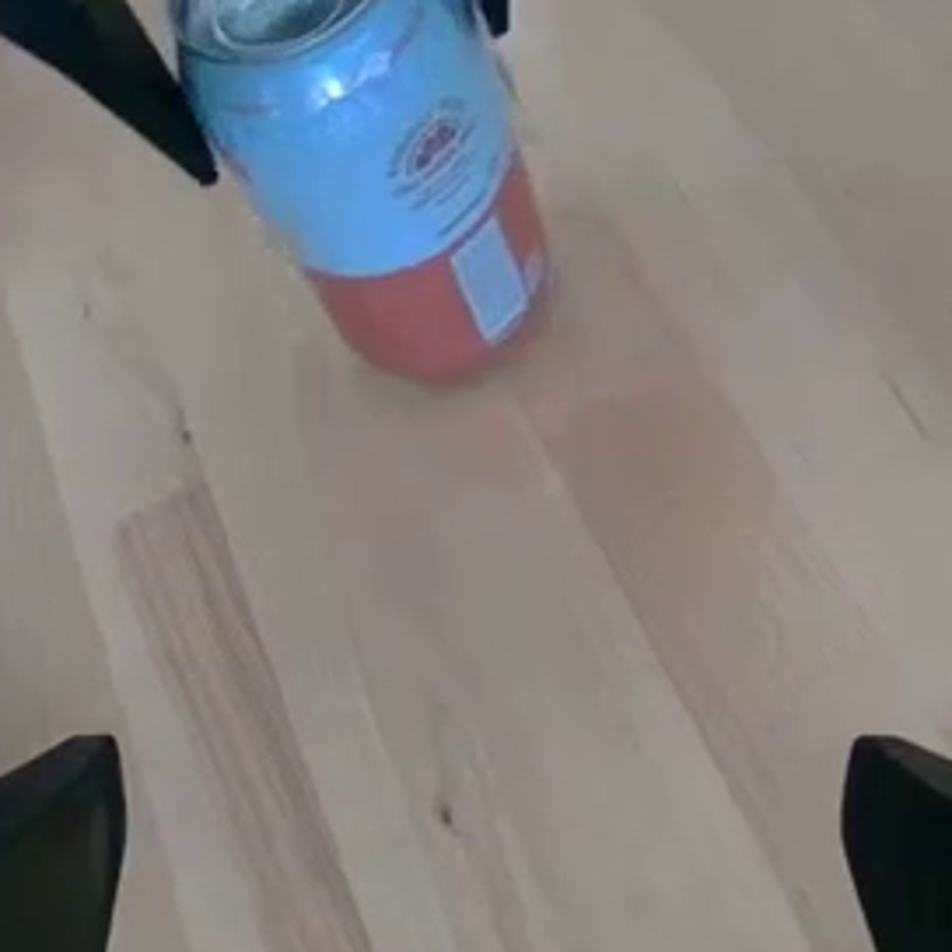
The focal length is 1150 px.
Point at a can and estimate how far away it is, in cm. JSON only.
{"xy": [337, 64], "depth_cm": 22.5}
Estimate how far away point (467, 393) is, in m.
0.33
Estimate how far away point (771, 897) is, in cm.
25.5
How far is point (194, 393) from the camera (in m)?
0.36
